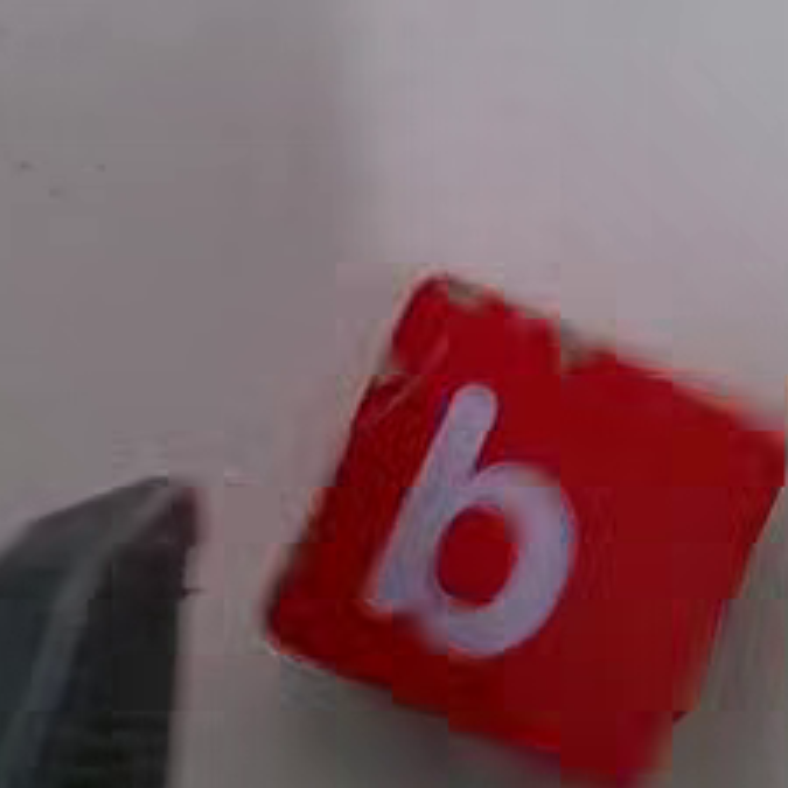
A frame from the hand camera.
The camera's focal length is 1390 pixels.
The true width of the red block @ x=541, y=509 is 0.029 m.
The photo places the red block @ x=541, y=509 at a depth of 0.098 m.
